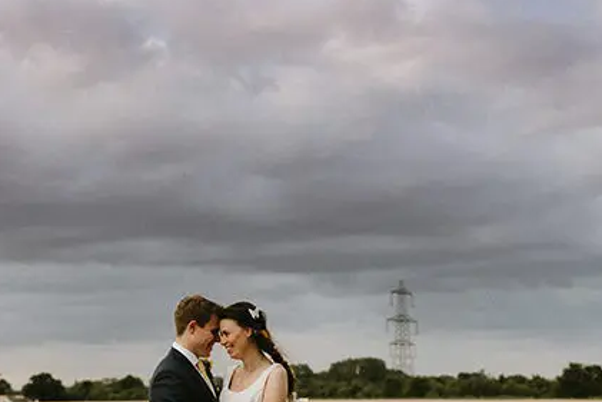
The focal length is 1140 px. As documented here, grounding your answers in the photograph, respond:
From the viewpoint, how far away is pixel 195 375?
25.6 feet

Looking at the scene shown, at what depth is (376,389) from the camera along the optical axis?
80045 millimetres

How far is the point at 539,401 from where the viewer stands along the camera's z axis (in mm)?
74159

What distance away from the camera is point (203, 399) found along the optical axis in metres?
7.87

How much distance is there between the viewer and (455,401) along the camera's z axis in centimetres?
7203

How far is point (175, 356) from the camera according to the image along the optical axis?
7.81 m

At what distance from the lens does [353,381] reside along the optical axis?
80428 mm
